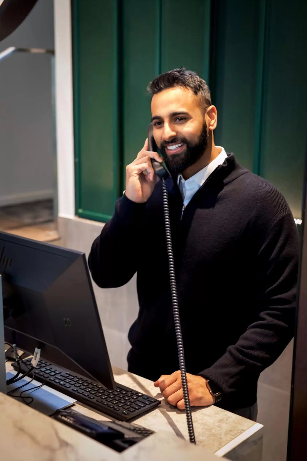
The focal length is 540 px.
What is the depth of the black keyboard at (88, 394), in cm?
144.4
